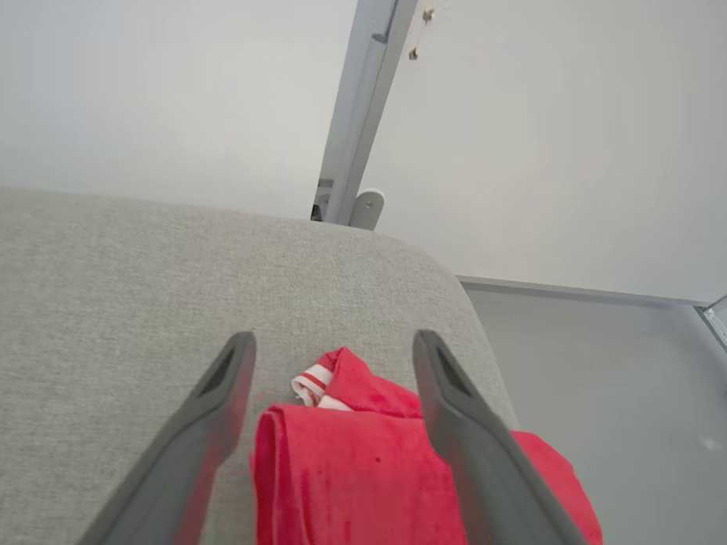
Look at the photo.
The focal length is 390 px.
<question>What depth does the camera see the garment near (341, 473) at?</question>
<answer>~176 mm</answer>
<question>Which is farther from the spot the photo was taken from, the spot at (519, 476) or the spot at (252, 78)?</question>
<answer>the spot at (252, 78)</answer>
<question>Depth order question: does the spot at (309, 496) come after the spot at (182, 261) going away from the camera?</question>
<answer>no</answer>
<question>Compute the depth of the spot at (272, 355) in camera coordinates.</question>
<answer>~265 mm</answer>
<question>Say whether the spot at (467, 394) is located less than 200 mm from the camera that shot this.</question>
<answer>yes</answer>
